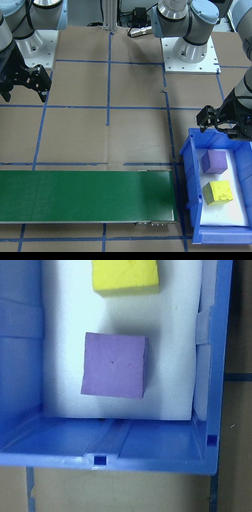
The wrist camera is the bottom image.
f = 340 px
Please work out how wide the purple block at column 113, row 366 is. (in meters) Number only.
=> 0.056
